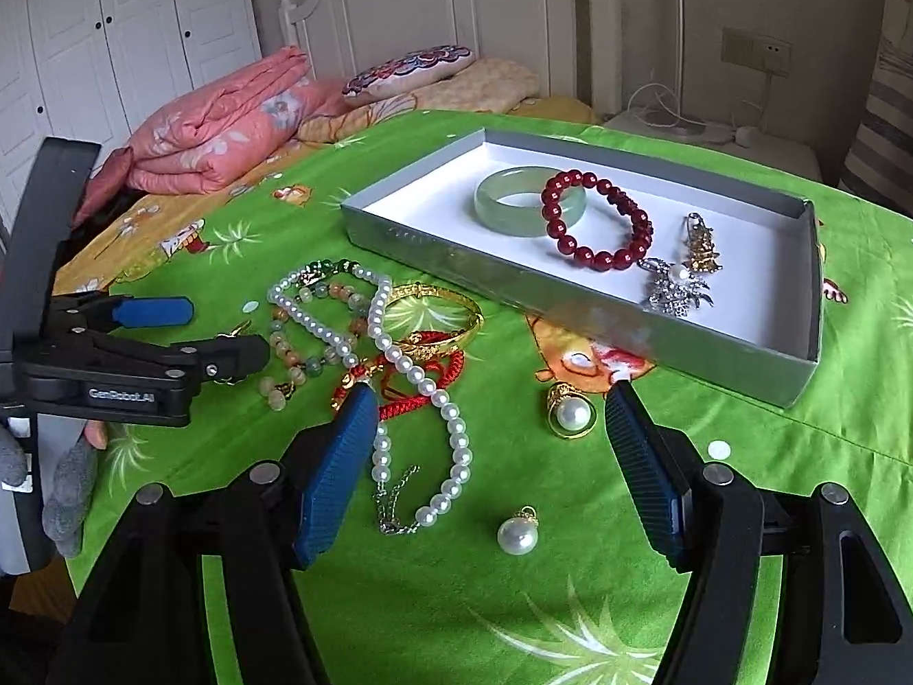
(1) how far away is the pearl earring at (570, 415) from the camera in this shot
Round it. Write numbers in words.
Solution: Sixteen centimetres
(2) With the gripper opened to 0.8 centimetres, will the pearl earring at (570, 415) fit between the fingers? (yes/no)
Solution: No
